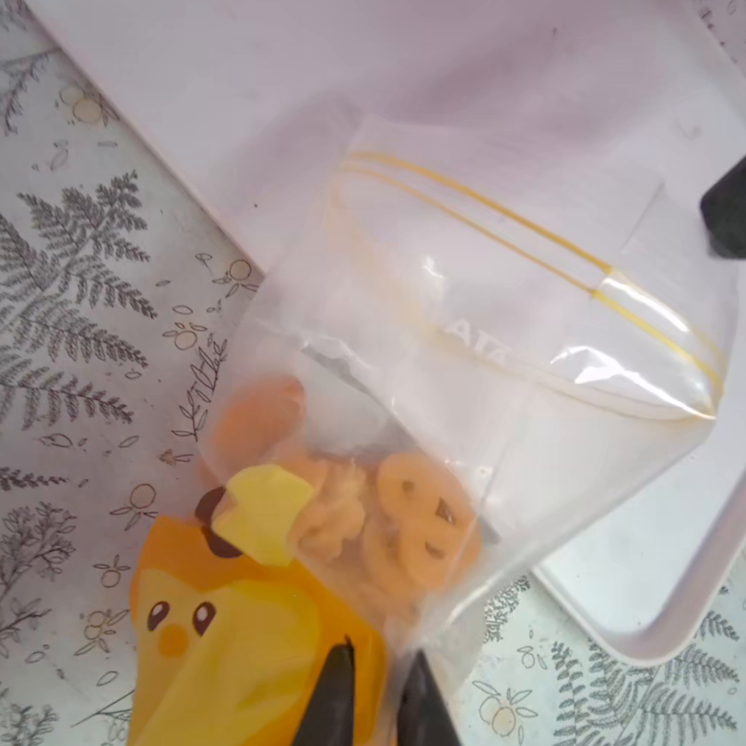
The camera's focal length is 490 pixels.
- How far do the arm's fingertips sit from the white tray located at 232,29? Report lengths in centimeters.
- 22.5 centimeters away.
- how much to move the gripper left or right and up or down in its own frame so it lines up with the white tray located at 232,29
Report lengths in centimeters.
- Go 6.1 centimeters left and 11.8 centimeters up.
